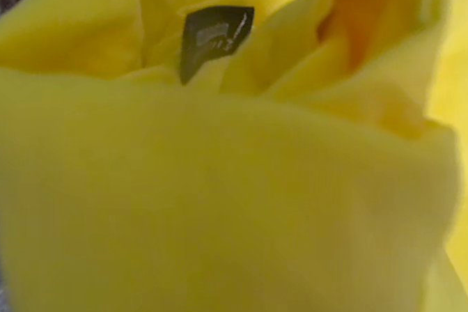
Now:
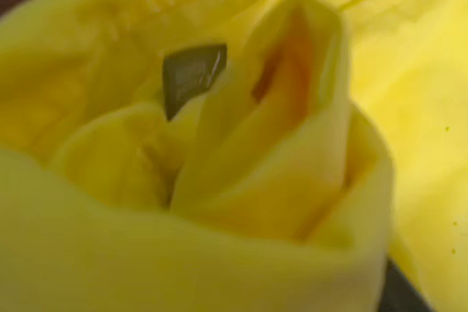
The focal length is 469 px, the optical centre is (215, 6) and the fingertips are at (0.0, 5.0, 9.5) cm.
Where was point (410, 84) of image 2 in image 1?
[453, 68]
